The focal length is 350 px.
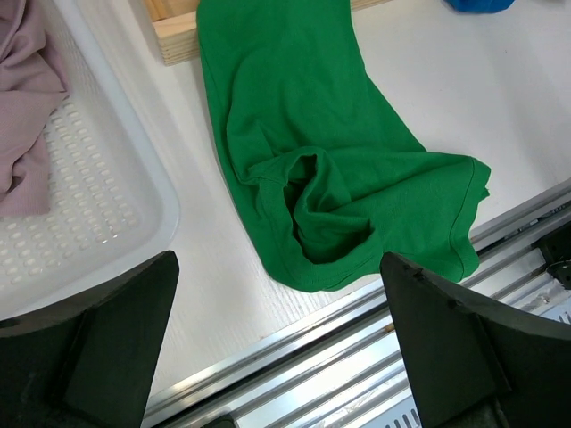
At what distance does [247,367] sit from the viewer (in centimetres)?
34.7

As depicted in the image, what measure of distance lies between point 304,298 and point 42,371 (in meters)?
0.312

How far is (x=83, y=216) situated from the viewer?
13.11 inches

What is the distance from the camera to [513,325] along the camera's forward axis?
2.84 inches

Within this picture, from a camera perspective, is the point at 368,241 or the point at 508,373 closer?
the point at 508,373

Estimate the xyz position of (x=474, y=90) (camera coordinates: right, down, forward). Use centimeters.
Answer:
(23.9, -16.2, 43.9)

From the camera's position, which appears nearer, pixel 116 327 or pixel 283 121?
pixel 116 327

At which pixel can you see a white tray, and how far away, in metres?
(135, 232), 0.339 metres

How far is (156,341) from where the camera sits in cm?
12.5

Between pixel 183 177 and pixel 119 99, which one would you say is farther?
pixel 183 177

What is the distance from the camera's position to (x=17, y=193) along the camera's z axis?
0.300 meters

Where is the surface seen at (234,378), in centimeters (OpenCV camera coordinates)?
(-5.2, 16.0, 34.4)

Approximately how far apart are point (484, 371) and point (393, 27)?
17.85 inches

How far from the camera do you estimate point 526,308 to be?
1.353 ft

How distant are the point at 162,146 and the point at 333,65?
199 millimetres

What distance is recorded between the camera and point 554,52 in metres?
0.472

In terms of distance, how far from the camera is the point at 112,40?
1.186ft

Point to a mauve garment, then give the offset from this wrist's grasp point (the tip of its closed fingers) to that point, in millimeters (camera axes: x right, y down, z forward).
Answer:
[27,107], offset (-230, -117, 157)
